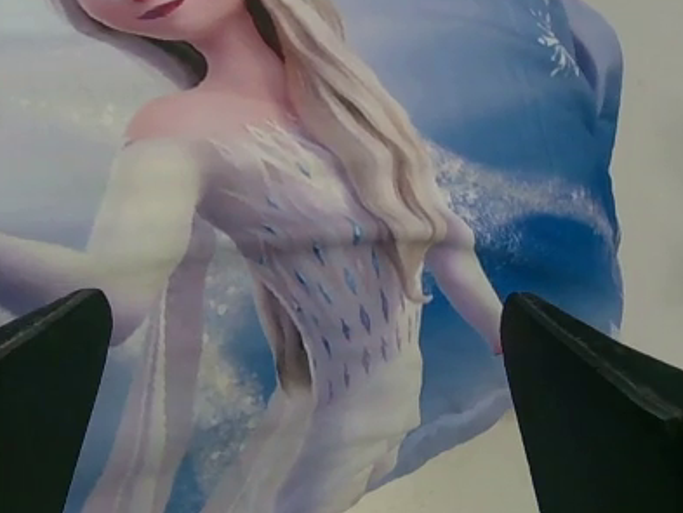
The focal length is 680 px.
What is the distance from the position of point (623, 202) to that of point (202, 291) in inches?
20.72

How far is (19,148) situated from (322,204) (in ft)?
0.316

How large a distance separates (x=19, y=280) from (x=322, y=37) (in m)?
0.135

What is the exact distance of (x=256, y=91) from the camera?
228 millimetres

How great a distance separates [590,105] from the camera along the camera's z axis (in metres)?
0.375

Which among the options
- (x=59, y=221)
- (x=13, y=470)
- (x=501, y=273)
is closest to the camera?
(x=13, y=470)

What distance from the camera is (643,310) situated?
0.617 metres

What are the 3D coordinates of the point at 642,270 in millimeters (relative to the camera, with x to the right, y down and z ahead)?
(277, 13, 627)

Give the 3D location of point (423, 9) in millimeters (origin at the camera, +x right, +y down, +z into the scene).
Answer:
(35, -104, 284)

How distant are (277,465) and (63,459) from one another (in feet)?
0.417

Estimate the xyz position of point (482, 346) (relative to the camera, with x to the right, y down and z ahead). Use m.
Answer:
(0.067, 0.043, 0.325)

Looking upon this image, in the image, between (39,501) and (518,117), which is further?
(518,117)

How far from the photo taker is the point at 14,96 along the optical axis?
0.194 meters

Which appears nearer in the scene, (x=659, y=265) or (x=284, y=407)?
(x=284, y=407)

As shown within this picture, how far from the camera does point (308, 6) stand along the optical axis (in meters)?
0.250

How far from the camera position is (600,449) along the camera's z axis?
0.321ft

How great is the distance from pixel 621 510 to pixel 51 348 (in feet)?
0.310

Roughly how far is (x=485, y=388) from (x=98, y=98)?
0.246 m

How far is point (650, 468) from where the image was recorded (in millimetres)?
83

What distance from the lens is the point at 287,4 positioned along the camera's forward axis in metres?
0.245

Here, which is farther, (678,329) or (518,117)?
(678,329)

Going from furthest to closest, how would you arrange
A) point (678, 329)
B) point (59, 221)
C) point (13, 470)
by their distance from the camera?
point (678, 329)
point (59, 221)
point (13, 470)

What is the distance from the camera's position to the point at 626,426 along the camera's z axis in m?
0.089
